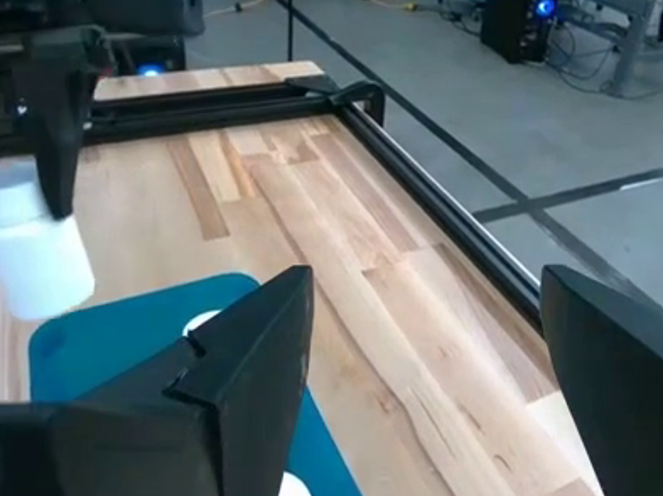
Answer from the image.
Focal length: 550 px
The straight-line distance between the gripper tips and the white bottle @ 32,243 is 22.3 cm.
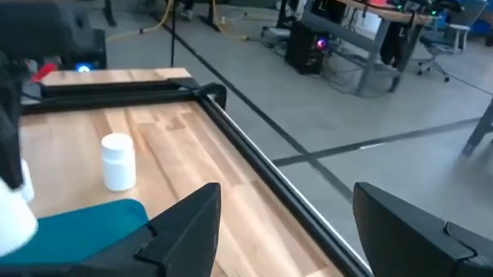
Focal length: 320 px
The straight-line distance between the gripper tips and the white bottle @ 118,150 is 34.6 cm.
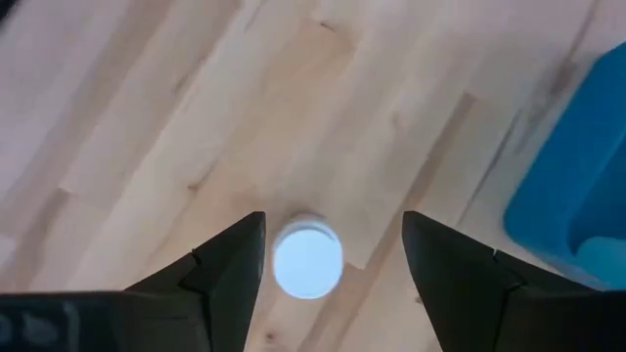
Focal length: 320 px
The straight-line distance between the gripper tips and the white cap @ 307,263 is 5.8 cm.
